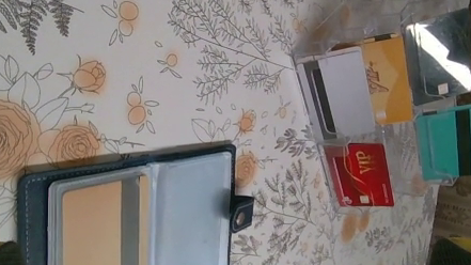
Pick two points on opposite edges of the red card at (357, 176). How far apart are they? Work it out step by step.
Actual size ≈ 5.4 cm
Opposite edges: (334, 181), (388, 171)
Apparent size = √((388 - 334)² + (181 - 171)²) = 55 px
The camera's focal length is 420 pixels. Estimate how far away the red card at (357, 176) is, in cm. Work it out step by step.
Distance from the camera = focal length · actual size / apparent size = 420 · 5.4 / 55 = 41.2 cm
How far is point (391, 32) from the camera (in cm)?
34.1
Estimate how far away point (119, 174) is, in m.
0.235
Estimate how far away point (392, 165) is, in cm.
40.9
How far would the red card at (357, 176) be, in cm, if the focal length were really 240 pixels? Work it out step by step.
Distance from the camera = focal length · actual size / apparent size = 240 · 5.4 / 55 = 23.6 cm
